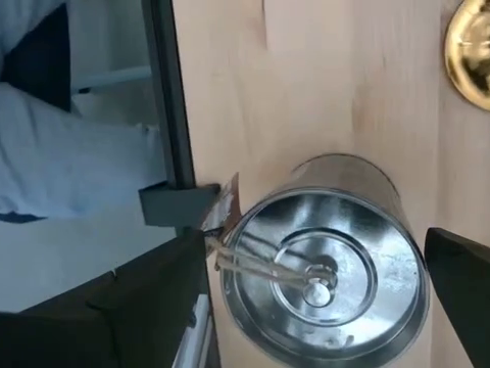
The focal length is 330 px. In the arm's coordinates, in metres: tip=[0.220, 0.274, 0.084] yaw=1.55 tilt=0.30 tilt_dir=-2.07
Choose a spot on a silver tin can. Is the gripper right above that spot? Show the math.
Silver tin can: at (314, 271)
Going straight down, the gripper lands at: (320, 239)
Error right in the picture ~ -0.002 m
Error up in the picture ~ -0.011 m
Picture right, in the arm's axes = (cos(yaw), sin(yaw)) = (cos(1.55), sin(1.55)) = (0.021, 1.000)
Picture up, in the arm's axes = (-sin(yaw), cos(yaw)) = (-1.000, 0.021)
Move = error right * picture right + error up * picture up = -0.002 * (0.021, 1.000) + (-0.011) * (-1.000, 0.021) = (0.011, -0.002) m
New position = tip + move = (0.220, 0.274) + (0.011, -0.002) = (0.231, 0.272) m
Length of the move = sqrt(0.011**2 + (-0.002)**2) = 0.011 m
Lined up (within 0.02 m)? 0.011 < 0.02, so yes
